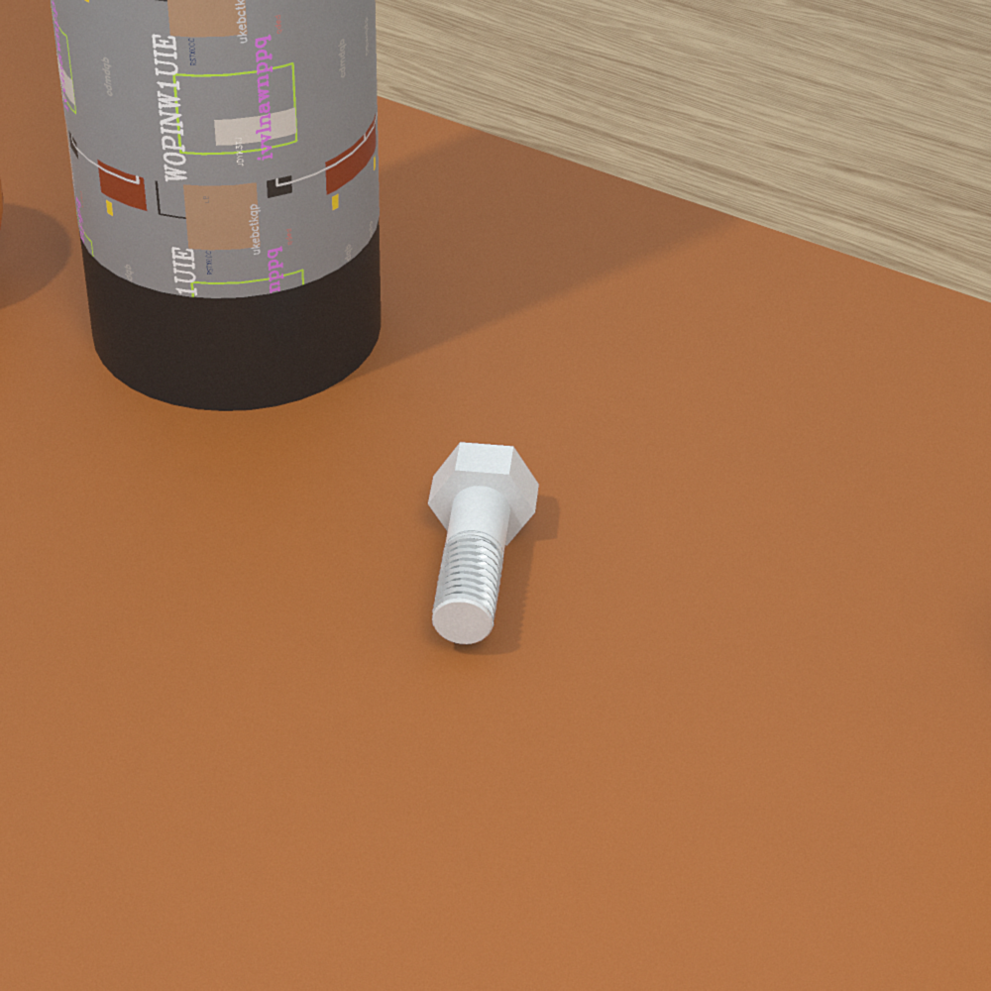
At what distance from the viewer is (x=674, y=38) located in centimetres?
234.5

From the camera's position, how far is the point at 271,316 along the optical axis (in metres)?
0.619

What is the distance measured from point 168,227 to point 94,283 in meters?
0.046

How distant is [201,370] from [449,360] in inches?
3.02

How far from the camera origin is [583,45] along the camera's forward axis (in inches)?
91.74

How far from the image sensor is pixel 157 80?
57.0 centimetres

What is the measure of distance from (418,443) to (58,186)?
0.597 ft

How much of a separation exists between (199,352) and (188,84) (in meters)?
0.086

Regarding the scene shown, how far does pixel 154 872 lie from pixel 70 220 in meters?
0.280

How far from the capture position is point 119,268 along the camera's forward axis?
2.025 feet

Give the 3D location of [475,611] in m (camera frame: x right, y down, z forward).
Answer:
(-0.005, 0.029, 0.550)

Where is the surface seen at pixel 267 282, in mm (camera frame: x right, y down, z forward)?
(-64, -59, 612)

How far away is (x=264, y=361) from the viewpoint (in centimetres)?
62.8

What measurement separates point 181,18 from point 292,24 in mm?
29

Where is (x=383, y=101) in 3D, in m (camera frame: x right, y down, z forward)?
(-0.040, -0.139, 0.776)

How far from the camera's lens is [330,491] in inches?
24.05

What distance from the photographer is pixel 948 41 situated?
2.351 m

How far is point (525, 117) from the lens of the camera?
2213mm

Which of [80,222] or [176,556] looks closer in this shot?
[176,556]
